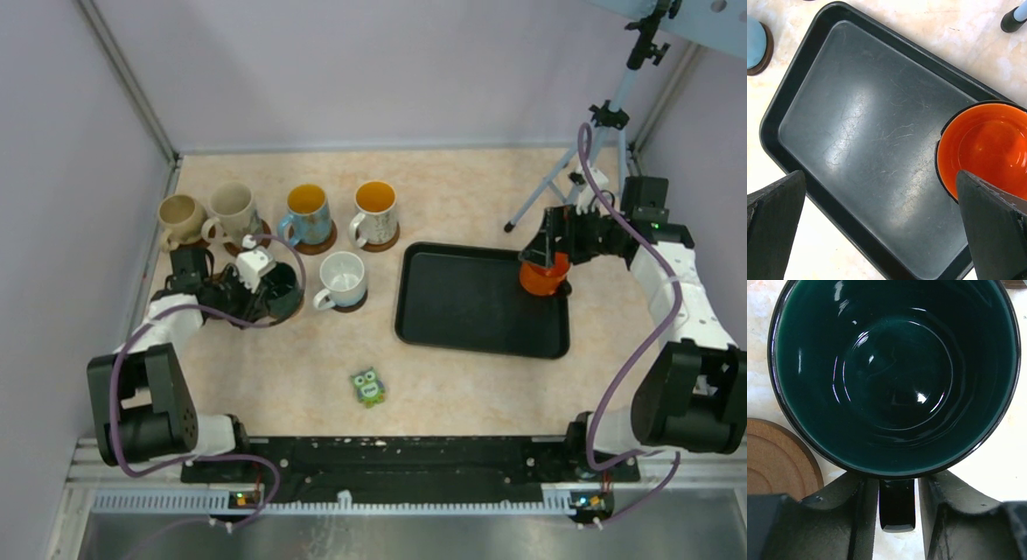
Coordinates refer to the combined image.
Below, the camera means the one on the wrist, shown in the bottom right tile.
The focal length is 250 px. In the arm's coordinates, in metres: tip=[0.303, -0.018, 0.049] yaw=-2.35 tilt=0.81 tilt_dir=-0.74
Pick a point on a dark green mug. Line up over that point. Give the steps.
Dark green mug: pixel (895, 373)
Going straight down, the gripper lands at: (899, 452)
Gap right in the image ≈ -0.001 m
Gap up in the image ≈ 0.045 m
Image right, in the arm's axes = (cos(yaw), sin(yaw)) = (cos(-2.35), sin(-2.35)) = (-0.703, -0.711)
Image up, in the arm's axes = (-sin(yaw), cos(yaw)) = (0.711, -0.703)
Move = gap right · image right + gap up · image up = -0.001 · (-0.703, -0.711) + 0.045 · (0.711, -0.703) = (0.033, -0.031) m
New position = tip + move = (0.303, -0.018) + (0.033, -0.031) = (0.336, -0.049) m
Distance to move = √(0.033² + (-0.031)²) = 0.045 m
Lined up before moving (within 0.02 m)? 0.045 ≥ 0.02, so no
